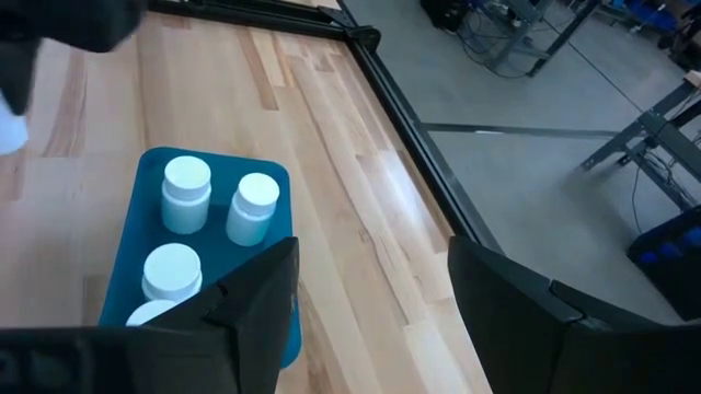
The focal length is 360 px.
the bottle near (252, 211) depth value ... 30.6 centimetres
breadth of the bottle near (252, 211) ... 3.7 centimetres
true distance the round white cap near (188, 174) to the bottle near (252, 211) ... 6.0 centimetres
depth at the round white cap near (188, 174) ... 29.2 centimetres
